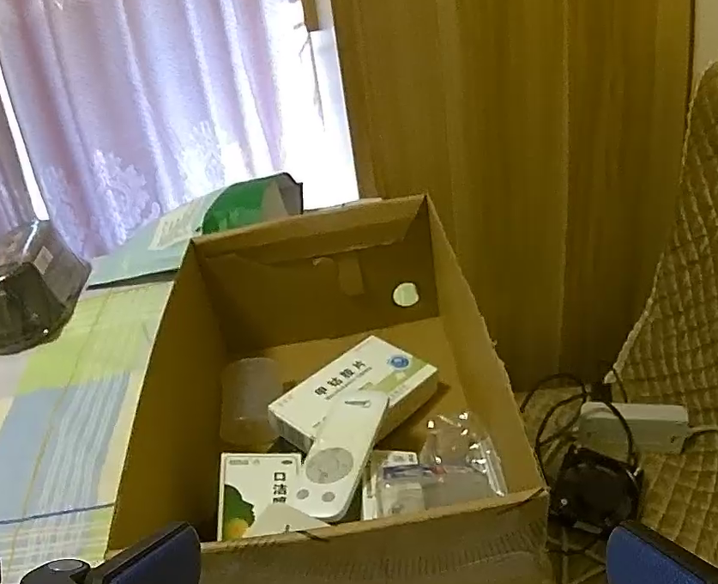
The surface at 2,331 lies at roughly 0.677 metres from the camera.
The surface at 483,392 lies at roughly 0.410 metres from the camera.
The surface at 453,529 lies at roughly 0.267 metres from the camera.
